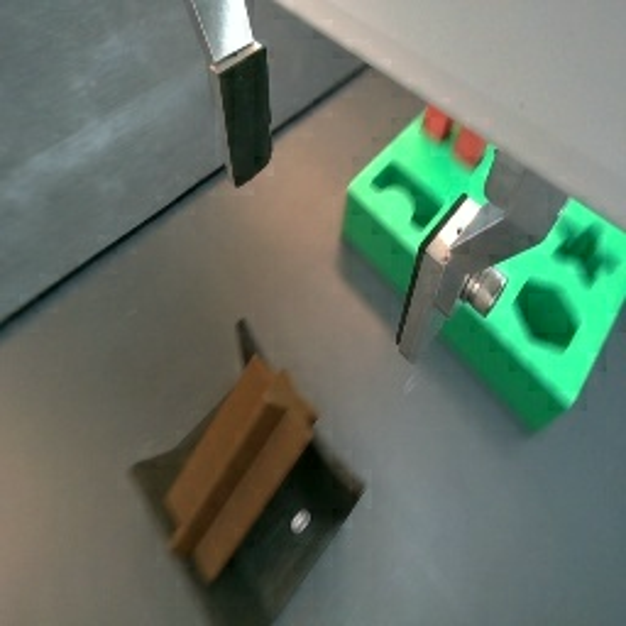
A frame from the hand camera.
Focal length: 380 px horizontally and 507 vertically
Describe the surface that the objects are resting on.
They are resting on a smooth, plain grey surface.
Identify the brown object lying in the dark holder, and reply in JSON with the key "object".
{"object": "brown block with a ridged, stepped profile"}
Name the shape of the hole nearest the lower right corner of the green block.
The hole is a hexagon.
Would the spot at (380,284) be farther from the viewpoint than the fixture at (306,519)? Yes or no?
yes
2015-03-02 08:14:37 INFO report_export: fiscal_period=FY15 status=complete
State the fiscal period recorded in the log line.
The fiscal period recorded is FY15.
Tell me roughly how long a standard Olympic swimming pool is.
A standard Olympic swimming pool is 50 metres long.
